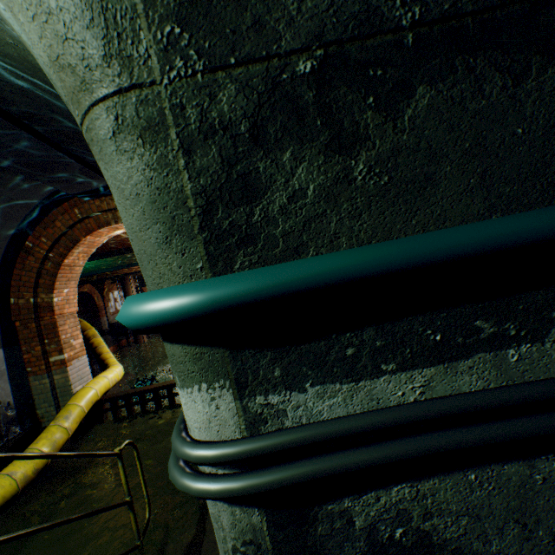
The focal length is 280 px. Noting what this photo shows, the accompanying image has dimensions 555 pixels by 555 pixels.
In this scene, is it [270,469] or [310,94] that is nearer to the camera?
[310,94]

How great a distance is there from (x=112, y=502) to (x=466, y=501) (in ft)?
15.5

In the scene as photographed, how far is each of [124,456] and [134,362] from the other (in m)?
22.0

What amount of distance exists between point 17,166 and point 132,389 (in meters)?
4.60

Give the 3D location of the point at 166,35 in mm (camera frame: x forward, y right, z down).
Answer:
(732, -294, -637)

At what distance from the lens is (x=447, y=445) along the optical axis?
82cm

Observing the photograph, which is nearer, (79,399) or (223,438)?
(223,438)

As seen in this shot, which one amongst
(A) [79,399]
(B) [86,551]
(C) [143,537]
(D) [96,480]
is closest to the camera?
(C) [143,537]

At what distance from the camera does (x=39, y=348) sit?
5430 millimetres

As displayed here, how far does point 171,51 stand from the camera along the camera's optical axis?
0.74 meters

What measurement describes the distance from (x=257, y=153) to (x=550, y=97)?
842mm

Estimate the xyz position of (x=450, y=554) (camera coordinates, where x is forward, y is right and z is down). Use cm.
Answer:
(93, 58, 93)

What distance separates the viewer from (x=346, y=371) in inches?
35.1

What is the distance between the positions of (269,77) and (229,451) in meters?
1.10

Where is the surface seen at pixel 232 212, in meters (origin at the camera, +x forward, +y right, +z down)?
(0.83, -0.13, -0.20)

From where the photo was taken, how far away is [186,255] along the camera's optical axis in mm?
851

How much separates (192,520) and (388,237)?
3.74m

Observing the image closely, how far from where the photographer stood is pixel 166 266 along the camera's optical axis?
2.84 feet

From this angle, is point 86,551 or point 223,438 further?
point 86,551

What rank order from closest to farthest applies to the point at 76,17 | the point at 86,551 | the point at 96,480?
the point at 76,17 → the point at 86,551 → the point at 96,480

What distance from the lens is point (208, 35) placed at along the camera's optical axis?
2.42ft

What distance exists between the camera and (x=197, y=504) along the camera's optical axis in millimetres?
3242

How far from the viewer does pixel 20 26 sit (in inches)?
32.0
